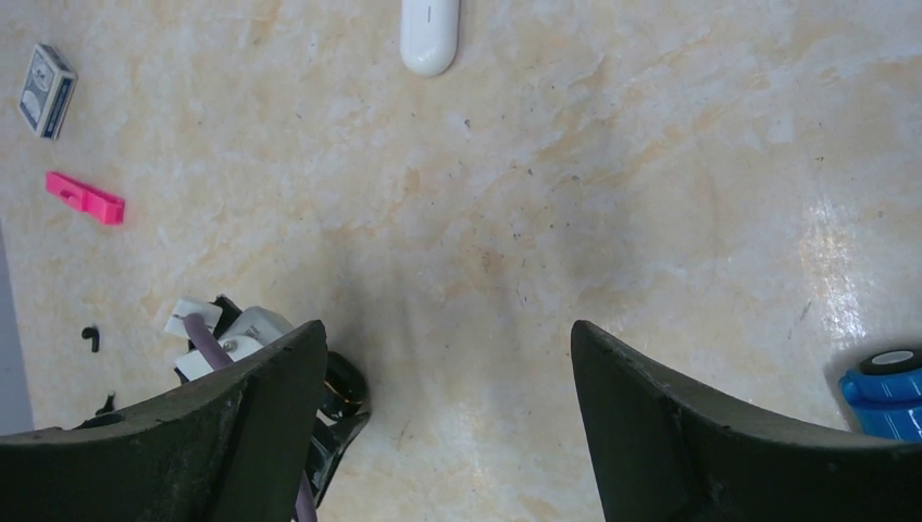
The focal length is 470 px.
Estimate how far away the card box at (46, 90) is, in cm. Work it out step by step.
Physical size ≈ 9.7 cm
Edges: (33, 132), (58, 54)
Size in pixels = √((58 − 33)² + (132 − 54)²) = 82 px
Depth = focal length × physical size / size in pixels = 470 × 9.7 / 82 = 55.6 cm
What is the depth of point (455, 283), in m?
0.328
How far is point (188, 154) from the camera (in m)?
0.455
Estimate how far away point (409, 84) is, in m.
0.336
